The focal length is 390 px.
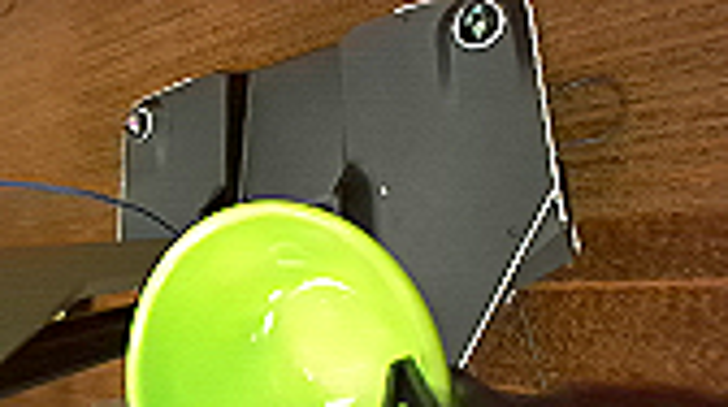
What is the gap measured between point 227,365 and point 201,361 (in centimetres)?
1.0

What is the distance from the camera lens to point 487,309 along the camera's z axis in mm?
386

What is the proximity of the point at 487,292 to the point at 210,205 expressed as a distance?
15.51 inches

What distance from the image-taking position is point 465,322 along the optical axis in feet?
1.286

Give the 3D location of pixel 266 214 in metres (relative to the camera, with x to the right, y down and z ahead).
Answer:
(-0.034, 0.004, 0.140)

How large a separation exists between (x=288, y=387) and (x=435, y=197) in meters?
0.304

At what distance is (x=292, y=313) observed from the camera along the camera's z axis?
0.162 meters

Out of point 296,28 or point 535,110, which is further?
point 296,28

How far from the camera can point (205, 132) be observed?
0.591 m

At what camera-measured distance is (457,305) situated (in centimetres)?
39.9

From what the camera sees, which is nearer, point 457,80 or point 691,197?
point 457,80

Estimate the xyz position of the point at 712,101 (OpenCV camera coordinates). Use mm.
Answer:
(463, -135, 517)

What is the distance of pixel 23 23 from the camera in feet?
3.823

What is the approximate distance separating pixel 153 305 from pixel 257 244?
42 mm

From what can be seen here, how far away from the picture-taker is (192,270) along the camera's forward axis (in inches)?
5.76

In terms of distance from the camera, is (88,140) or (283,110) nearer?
(283,110)

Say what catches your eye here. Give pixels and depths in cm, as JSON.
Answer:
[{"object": "green bowl", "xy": [283, 309], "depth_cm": 16.3}]

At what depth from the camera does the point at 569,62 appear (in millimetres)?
570
